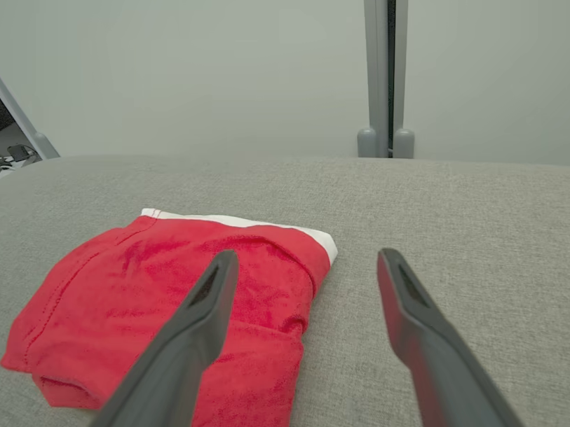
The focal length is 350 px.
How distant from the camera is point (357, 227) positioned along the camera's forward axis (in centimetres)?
28.1

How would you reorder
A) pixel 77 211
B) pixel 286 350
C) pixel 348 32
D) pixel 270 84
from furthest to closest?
1. pixel 270 84
2. pixel 348 32
3. pixel 77 211
4. pixel 286 350

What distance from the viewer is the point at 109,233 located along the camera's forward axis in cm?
25.4

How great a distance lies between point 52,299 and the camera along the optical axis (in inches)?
7.79

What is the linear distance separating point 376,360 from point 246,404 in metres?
0.078

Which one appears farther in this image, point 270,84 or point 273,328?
point 270,84

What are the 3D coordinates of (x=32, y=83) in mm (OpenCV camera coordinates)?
(-663, -341, 928)

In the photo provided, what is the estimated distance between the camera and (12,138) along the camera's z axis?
1687mm

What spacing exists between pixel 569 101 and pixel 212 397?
2.188 feet

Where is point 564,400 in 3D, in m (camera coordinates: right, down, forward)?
(0.138, 0.092, 0.155)

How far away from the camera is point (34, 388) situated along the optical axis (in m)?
0.223

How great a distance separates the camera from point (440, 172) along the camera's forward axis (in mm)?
333

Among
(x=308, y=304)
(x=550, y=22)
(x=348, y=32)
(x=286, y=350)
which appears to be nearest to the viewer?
(x=286, y=350)

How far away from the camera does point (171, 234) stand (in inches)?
9.42

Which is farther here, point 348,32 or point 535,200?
point 348,32

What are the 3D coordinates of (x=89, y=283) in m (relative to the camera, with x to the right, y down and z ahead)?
(-0.116, 0.042, 0.205)

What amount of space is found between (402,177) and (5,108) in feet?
7.236

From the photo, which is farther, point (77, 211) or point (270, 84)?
point (270, 84)

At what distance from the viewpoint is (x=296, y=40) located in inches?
24.69

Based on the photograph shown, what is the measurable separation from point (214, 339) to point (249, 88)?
2.299 ft

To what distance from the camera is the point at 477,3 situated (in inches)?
19.61

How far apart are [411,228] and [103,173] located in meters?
0.413

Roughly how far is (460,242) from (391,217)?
5.8 cm
